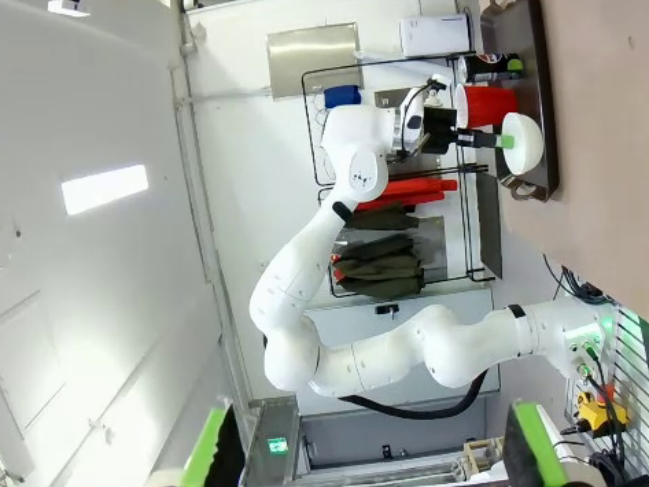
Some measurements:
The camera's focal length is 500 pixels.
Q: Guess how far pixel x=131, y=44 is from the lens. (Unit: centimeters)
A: 292 centimetres.
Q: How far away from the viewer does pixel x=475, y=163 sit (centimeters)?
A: 362 centimetres.
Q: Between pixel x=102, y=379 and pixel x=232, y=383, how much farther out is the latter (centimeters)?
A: 196 centimetres.
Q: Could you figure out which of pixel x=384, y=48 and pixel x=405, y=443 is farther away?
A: Pixel x=405, y=443.
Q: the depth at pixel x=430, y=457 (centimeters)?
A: 435 centimetres.
